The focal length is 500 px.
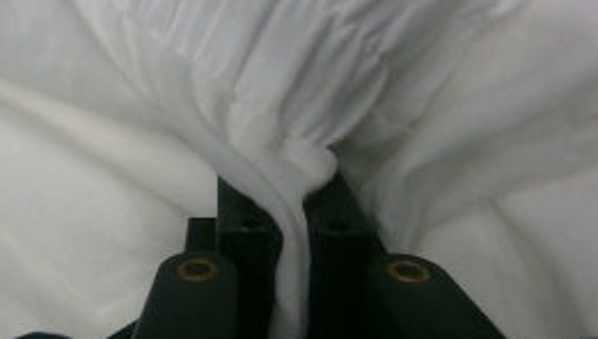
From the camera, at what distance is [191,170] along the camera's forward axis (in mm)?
119

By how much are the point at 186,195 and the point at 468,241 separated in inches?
2.62

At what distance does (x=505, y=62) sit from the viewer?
0.453 ft

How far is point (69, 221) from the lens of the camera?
122 millimetres

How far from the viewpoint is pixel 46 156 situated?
0.128m

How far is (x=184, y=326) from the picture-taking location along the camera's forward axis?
59mm

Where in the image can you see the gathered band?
(278,1)

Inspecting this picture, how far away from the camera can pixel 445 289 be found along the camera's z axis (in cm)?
7.2

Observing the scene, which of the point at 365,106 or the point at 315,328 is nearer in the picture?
the point at 315,328

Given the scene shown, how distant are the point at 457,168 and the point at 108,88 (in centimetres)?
8.8

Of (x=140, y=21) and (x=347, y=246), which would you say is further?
(x=140, y=21)

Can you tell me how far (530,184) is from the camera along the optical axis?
129 millimetres

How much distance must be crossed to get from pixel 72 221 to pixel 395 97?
8.7cm

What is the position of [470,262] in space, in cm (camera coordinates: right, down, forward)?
(3.8, 2.1, 11.8)

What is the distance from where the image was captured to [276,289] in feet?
0.277

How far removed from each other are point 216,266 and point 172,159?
2.15 inches

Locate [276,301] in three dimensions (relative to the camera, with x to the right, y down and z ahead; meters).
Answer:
(-0.004, 0.022, 0.084)
